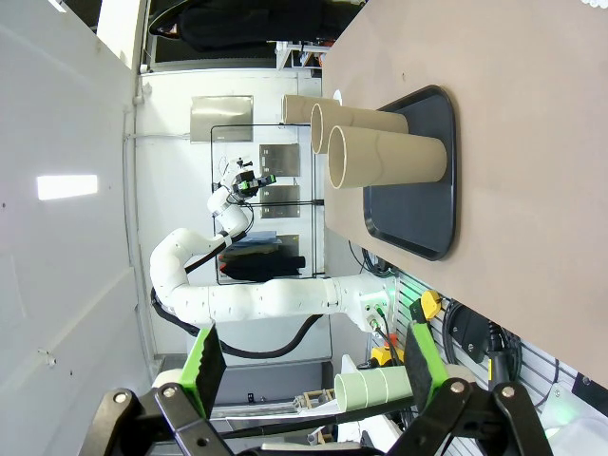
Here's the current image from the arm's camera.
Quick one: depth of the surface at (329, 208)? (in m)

1.12

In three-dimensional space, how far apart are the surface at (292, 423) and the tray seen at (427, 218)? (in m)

0.46

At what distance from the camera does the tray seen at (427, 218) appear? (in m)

0.52

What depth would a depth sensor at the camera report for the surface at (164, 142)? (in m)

3.97

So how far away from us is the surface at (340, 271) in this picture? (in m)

3.76

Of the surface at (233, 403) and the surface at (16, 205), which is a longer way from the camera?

surface at (233, 403)

